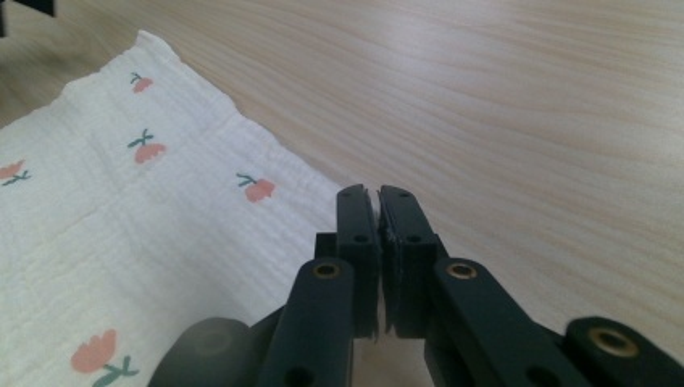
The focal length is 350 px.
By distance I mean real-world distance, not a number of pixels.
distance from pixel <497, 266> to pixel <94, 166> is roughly 21.6 cm
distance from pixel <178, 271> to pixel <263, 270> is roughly 3.9 cm
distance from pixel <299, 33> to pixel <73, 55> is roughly 20.0 cm
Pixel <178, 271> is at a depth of 14.9 cm.
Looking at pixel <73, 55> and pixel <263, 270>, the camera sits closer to pixel <263, 270>.
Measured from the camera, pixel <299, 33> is 23.9 cm away.
